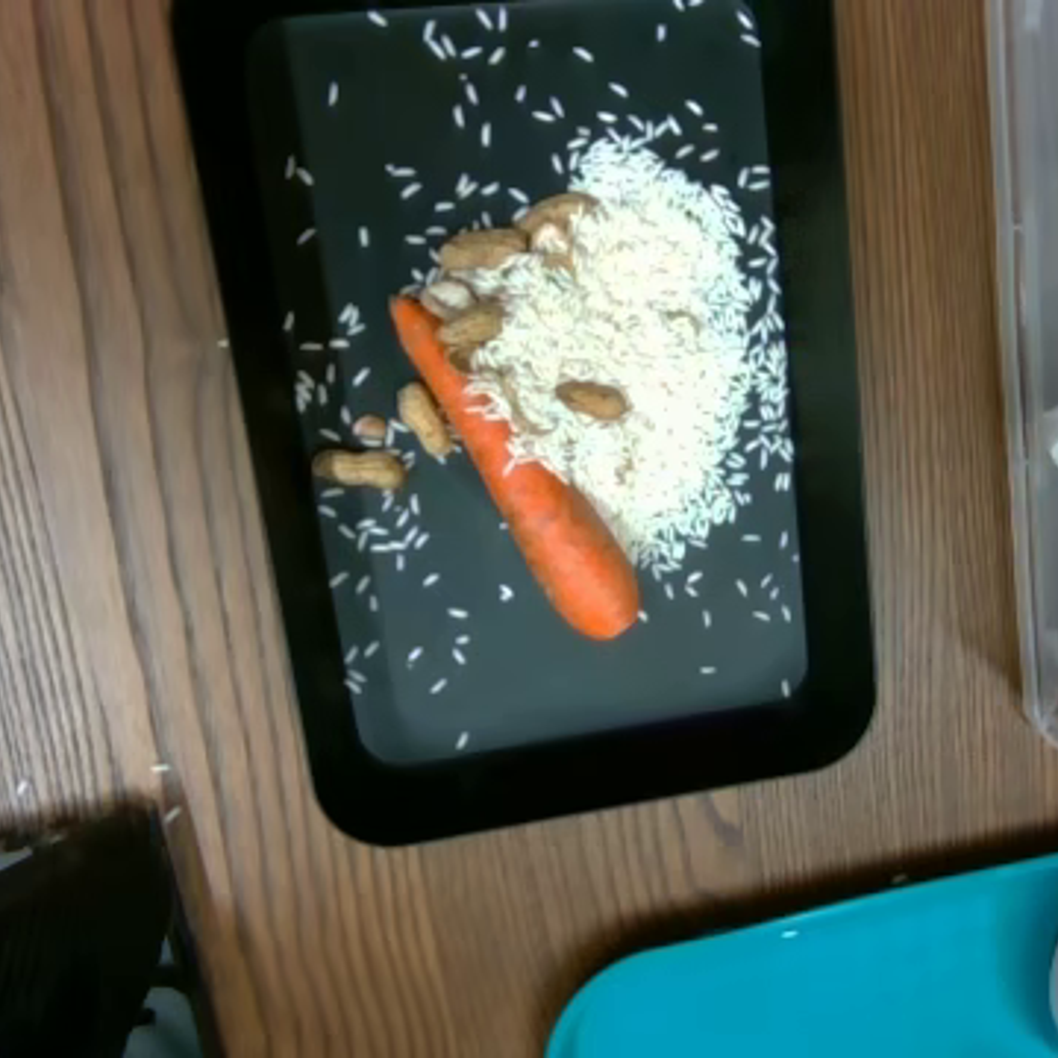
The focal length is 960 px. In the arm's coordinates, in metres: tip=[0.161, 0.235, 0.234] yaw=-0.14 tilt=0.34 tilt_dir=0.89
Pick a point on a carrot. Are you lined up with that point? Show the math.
Carrot: at (577, 562)
Going straight down, the gripper lands at: (494, 518)
Offset right in the image ≈ 0.026 m
Offset up in the image ≈ -0.012 m
Image right, in the arm's axes = (cos(yaw), sin(yaw)) = (cos(-0.14), sin(-0.14)) = (0.990, -0.140)
Image up, in the arm's axes = (-sin(yaw), cos(yaw)) = (0.140, 0.990)
Move = offset right × image right + offset up × image up = 0.026 × (0.990, -0.140) + (-0.012) × (0.140, 0.990) = (0.024, -0.016) m
Target = tip + move = (0.161, 0.235) + (0.024, -0.016) = (0.185, 0.219) m
Distance to move = √(0.024² + (-0.016)²) = 0.029 m
Lined up (within 0.02 m)? 0.029 ≥ 0.02, so no
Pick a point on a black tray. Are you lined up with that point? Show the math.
Black tray: at (571, 724)
Going straight down, the gripper lands at: (494, 518)
Offset right in the image ≈ 0.028 m
Offset up in the image ≈ -0.076 m
Image right, in the arm's axes = (cos(yaw), sin(yaw)) = (cos(-0.14), sin(-0.14)) = (0.990, -0.140)
Image up, in the arm's axes = (-sin(yaw), cos(yaw)) = (0.140, 0.990)
Move = offset right × image right + offset up × image up = 0.028 × (0.990, -0.140) + (-0.076) × (0.140, 0.990) = (0.017, -0.079) m
Target = tip + move = (0.161, 0.235) + (0.017, -0.079) = (0.178, 0.156) m
Distance to move = √(0.017² + (-0.079)²) = 0.081 m
Lined up (within 0.02 m)? 0.081 ≥ 0.02, so no
